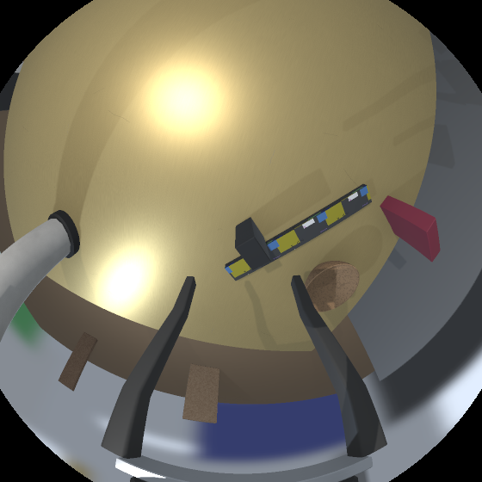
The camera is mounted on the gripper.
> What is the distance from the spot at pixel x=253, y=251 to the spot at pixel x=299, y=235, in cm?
8
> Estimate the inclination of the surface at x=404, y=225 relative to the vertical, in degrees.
0
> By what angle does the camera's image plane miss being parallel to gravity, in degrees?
63
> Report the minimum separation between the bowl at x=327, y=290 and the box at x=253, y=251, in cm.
7
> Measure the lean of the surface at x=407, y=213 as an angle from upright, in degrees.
0
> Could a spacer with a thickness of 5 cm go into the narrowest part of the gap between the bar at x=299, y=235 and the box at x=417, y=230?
no
